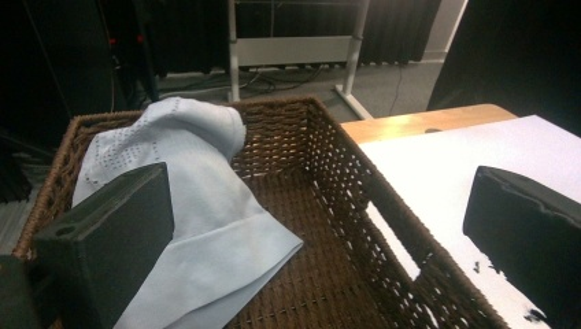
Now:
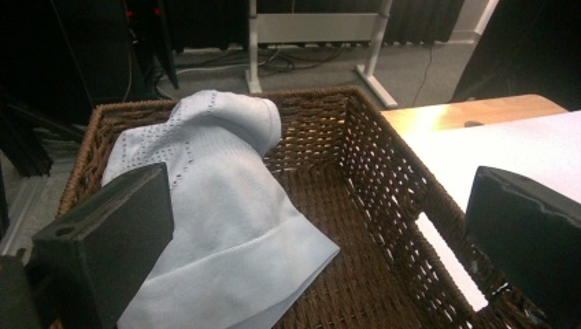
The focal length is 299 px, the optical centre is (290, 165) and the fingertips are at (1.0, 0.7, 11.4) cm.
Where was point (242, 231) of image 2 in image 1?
[205, 221]
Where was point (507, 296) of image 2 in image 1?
[431, 261]
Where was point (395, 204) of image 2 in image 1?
[350, 198]
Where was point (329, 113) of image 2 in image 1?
[291, 120]
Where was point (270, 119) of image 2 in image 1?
[233, 124]
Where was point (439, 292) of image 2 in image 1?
[387, 271]
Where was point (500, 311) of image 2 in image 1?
[428, 276]
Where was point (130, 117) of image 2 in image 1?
[106, 126]
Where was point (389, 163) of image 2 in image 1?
[343, 161]
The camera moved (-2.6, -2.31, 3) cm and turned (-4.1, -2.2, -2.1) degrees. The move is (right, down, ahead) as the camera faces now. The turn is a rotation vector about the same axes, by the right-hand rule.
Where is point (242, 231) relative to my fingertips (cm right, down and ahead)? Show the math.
In image 1: (205, 221)
Lens distortion: small
With the camera's turn undone = (205, 221) rotated by (4.1, 2.2, 2.1) degrees = (217, 196)
Shift in y = 196 - 231 = -35 px
Pixels from centre = 196 - 165 = 31 px
Depth = (focal length × move down - pixels from centre × move ahead) / shift = (299 × (-2.31) - 31 × 3) / (-35) = (-690.69 - 93) / (-35) = -783.69 / (-35) = 22.4 cm
Right of the camera = (x - centre x) × depth / focal length = (242 - 290) × 22.4 / 299 = -3.6 cm
Down from the camera = (y - centre y) × depth / focal length = (231 - 165) × 22.4 / 299 = 4.9 cm
Offset = (right, down, depth) - fingertips = (-3.6, 4.9, 22.4) - (1.0, 0.7, 11.4) = (-4.6, 4.2, 11.0) cm
Would closing now pinch that exact spot? no
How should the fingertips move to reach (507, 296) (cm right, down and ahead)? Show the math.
In image 1: (431, 261)
Lens distortion: small
With the camera's turn undone = (431, 261) rotated by (4.1, 2.2, 2.1) degrees = (439, 245)
Shift in x = 439 - 507 = -68 px
Pixels from centre = 439 - 290 = 149 px
Depth = (focal length × move right - pixels from centre × move ahead) / shift = (299 × (-2.6) - 149 × 3) / (-68) = (-777.4 - 447) / (-68) = -1224.4 / (-68) = 18.0 cm
Right of the camera ≈ 13.3 cm
Down from the camera ≈ 8.0 cm
Offset = (right, down, depth) - fingertips = (13.3, 8.0, 18.0) - (1.0, 0.7, 11.4) = (12.3, 7.3, 6.6) cm
Would closing now pinch that exact spot? no
